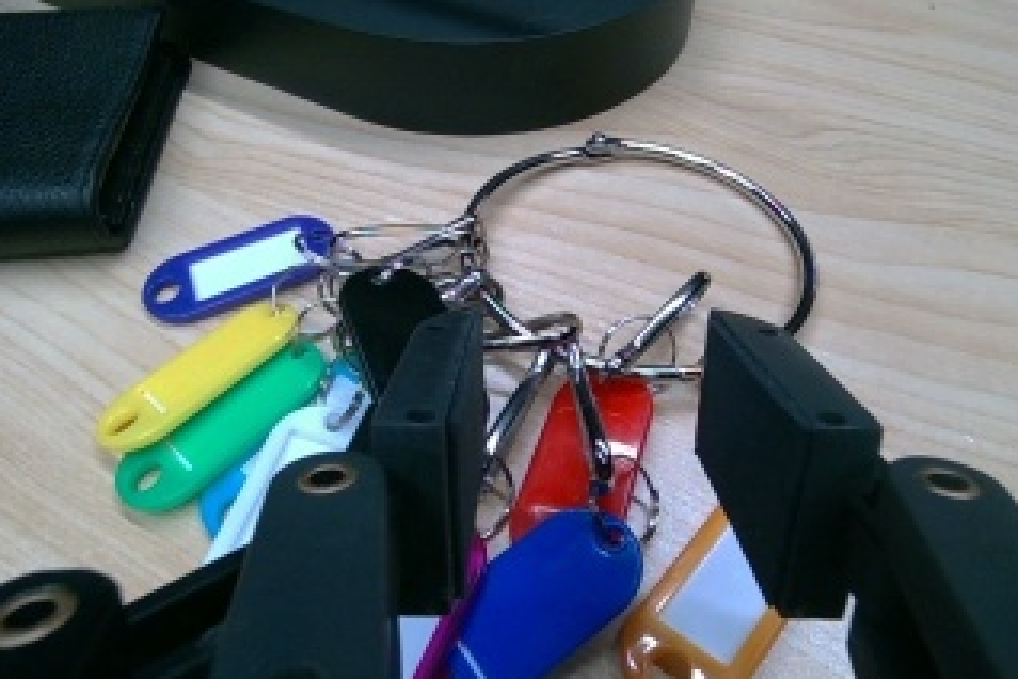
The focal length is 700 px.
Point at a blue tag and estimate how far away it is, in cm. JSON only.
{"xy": [565, 581], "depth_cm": 11.9}
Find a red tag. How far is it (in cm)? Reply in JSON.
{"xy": [555, 491], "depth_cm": 13.4}
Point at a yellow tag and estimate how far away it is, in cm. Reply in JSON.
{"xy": [238, 347], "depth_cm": 15.0}
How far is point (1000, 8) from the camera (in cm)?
25.5
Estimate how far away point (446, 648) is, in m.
0.11
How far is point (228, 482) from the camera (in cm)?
13.4
